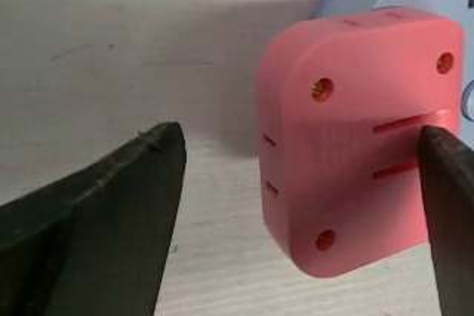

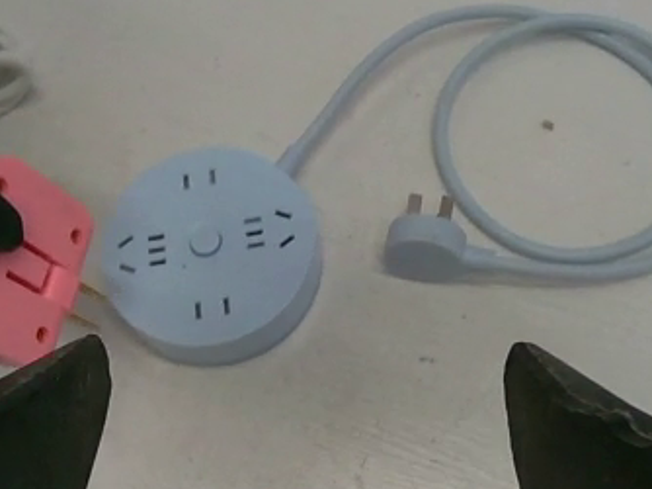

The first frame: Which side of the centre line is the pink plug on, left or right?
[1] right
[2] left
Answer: [1]
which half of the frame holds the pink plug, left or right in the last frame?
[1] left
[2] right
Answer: [1]
